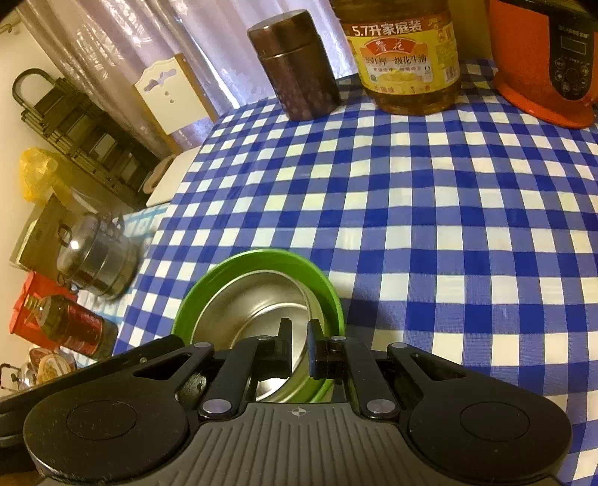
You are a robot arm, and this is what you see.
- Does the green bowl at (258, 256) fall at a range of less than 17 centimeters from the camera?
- no
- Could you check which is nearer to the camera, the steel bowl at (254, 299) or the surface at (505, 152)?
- the steel bowl at (254, 299)
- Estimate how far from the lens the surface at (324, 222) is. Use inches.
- approx. 13 inches
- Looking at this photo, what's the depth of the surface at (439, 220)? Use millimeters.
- approx. 268 millimeters
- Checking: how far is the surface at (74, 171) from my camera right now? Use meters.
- approx. 1.35 meters
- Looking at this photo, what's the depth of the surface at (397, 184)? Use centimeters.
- approx. 31 centimeters
